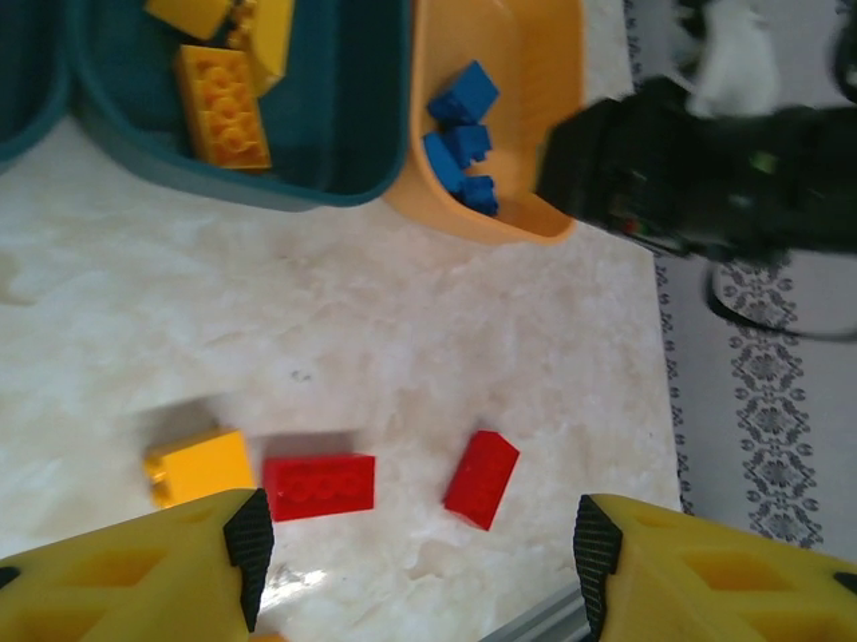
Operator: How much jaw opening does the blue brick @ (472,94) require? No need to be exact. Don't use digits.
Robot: three centimetres
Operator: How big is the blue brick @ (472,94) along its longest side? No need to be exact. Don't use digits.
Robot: five centimetres
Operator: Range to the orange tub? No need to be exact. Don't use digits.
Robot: forty-six centimetres
